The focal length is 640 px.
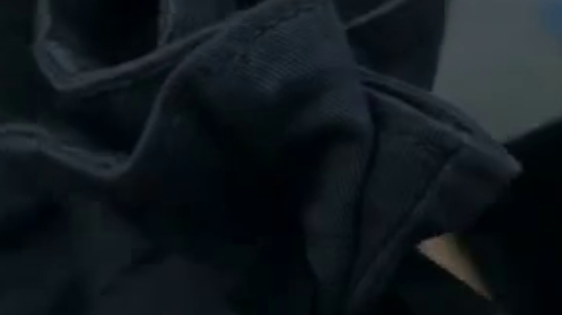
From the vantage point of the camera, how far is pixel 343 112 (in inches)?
3.55

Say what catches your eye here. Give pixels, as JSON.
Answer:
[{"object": "dark garment", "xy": [247, 106]}]

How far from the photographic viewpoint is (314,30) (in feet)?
0.294

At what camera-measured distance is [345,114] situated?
9.0cm

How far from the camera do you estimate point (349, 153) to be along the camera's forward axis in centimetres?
9.1

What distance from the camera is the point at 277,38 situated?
0.090 m

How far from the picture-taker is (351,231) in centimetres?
9.0

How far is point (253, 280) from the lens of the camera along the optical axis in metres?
0.083

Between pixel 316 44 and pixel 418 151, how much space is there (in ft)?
0.069

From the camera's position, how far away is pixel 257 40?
9.0 cm

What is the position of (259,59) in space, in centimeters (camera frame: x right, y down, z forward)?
(-0.3, -1.4, 9.0)

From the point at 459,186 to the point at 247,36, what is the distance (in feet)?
0.120

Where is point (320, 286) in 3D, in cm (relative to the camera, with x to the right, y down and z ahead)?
(0.5, 1.8, 8.7)
